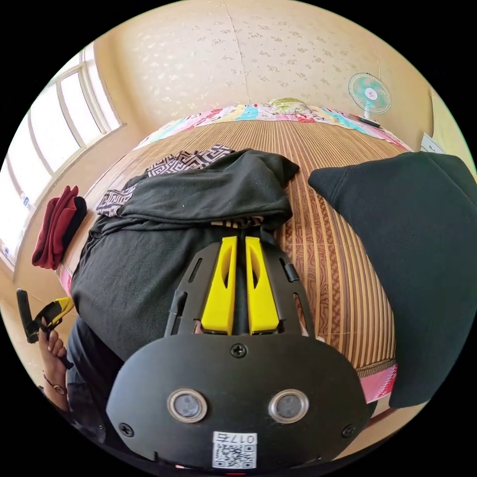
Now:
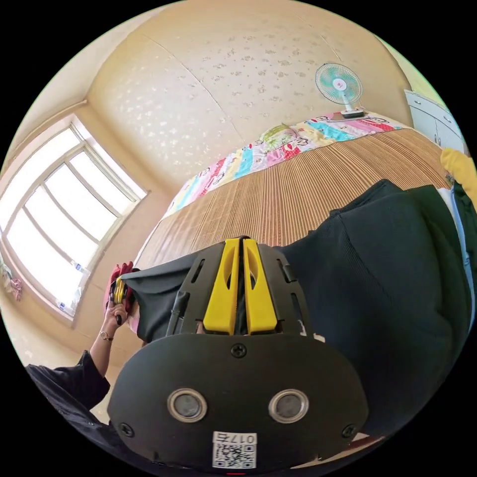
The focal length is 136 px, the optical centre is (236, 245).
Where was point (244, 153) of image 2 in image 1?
[247, 108]
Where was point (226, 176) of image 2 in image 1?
[223, 118]
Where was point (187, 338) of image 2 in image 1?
on the gripper
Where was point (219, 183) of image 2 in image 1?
[213, 121]
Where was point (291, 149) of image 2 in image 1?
[306, 117]
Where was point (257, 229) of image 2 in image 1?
hidden
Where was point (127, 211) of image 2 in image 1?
[92, 142]
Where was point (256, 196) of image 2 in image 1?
[266, 134]
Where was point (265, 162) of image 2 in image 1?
[273, 117]
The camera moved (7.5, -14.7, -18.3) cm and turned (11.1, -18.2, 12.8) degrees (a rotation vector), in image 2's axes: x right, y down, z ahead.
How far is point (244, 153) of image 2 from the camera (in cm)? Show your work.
Same point in image 1: (247, 108)
Lens distortion: too large to triangulate
Estimated depth ≈ 137.3 cm
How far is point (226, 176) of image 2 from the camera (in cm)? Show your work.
Same point in image 1: (223, 118)
Lens distortion: too large to triangulate
Estimated depth ≈ 114.1 cm
